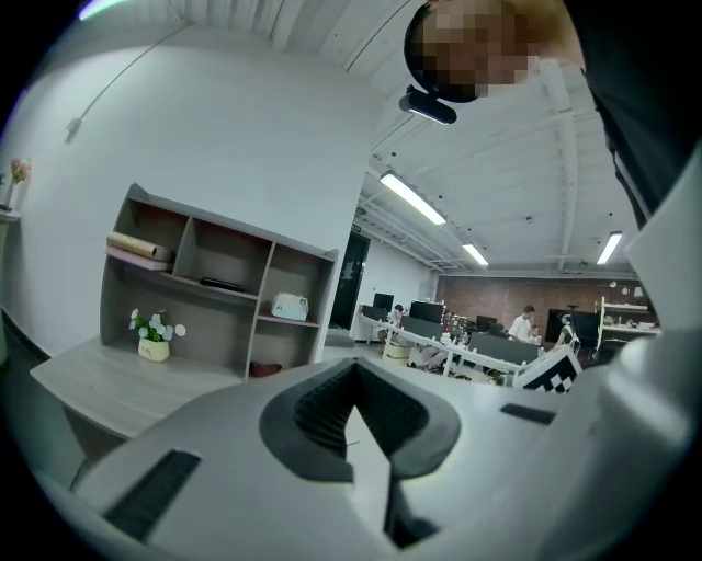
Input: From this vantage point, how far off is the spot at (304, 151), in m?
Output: ~0.675 metres
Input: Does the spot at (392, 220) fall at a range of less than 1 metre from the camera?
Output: no
